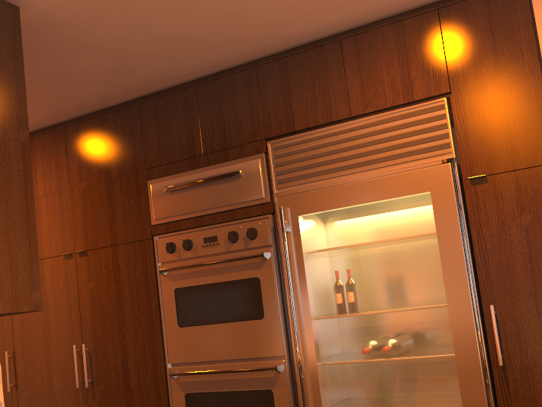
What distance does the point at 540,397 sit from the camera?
111 inches

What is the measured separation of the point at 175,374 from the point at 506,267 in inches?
70.0

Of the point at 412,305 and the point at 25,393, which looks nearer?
the point at 412,305

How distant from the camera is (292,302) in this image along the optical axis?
10.8 feet

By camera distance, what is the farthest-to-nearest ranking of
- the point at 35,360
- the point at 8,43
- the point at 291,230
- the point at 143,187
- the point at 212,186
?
the point at 35,360
the point at 143,187
the point at 212,186
the point at 291,230
the point at 8,43

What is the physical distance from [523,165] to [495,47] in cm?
53

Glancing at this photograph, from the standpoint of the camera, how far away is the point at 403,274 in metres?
3.12

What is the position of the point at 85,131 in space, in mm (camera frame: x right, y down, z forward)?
(-1136, -439, 4100)

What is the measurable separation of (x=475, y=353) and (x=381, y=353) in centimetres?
43

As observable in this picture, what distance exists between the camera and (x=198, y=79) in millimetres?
3783

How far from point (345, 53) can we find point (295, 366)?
156 cm

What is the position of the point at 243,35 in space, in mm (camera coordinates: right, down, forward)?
(-132, -806, 3279)

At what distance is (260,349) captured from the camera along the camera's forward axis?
11.2 feet

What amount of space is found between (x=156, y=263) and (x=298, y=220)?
935 mm

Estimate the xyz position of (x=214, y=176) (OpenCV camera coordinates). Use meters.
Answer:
(-0.30, -0.14, 3.59)

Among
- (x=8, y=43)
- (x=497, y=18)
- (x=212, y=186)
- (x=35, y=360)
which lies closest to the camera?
(x=8, y=43)

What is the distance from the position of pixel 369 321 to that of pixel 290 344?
0.44 meters

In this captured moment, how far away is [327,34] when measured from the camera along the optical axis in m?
3.41

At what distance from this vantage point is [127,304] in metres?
3.85

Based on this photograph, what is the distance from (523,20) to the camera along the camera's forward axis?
297 centimetres

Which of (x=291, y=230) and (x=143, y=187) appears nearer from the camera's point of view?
(x=291, y=230)

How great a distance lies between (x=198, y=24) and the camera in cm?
308

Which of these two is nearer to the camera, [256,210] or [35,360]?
[256,210]
